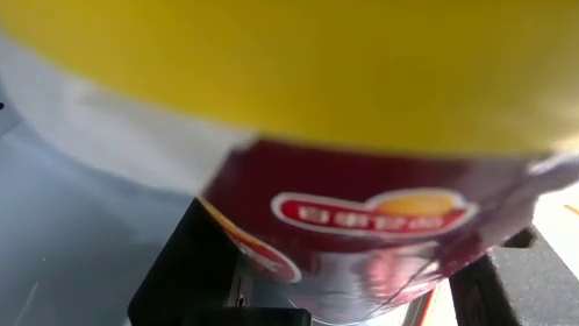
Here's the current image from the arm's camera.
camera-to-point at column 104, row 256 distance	8.3 in
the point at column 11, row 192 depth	8.9 in
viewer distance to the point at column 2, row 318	7.5 in
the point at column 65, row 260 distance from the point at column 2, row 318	1.3 in
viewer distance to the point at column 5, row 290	7.7 in
